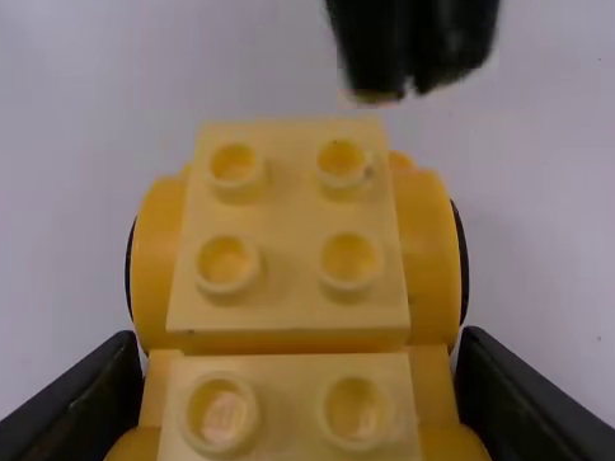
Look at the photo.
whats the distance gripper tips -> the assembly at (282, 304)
about 3.4 cm

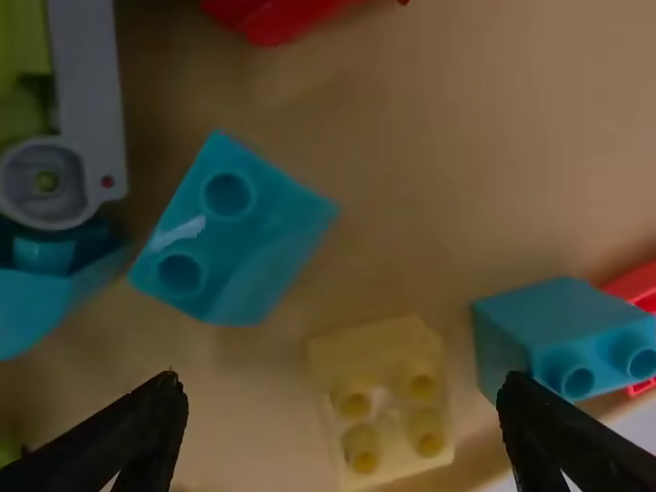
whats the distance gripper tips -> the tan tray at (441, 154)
about 6.6 cm

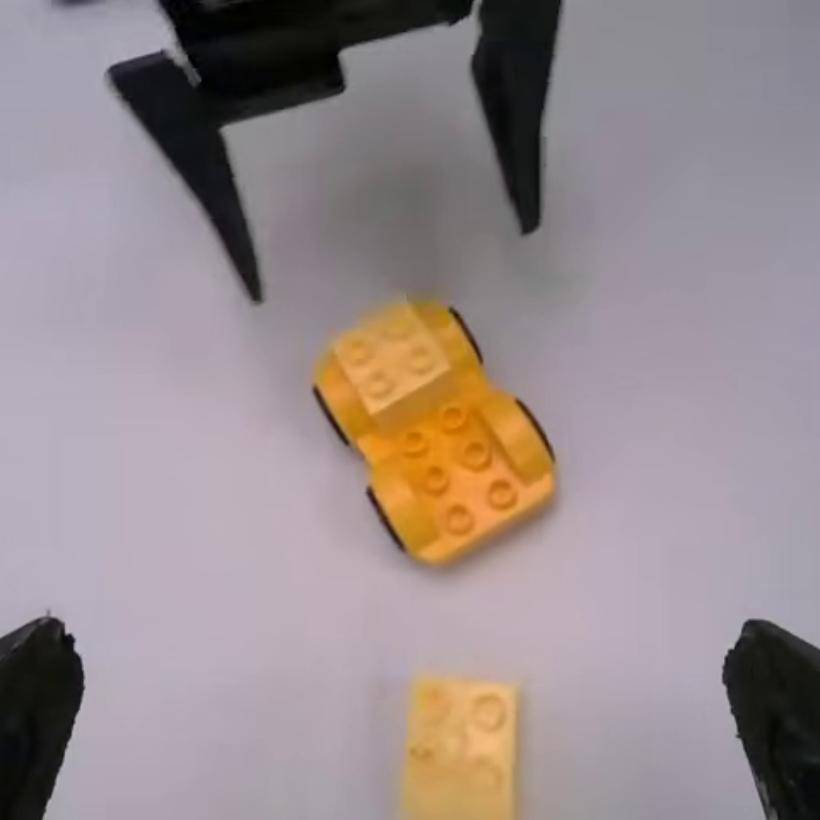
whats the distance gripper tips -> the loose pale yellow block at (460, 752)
about 11.6 cm

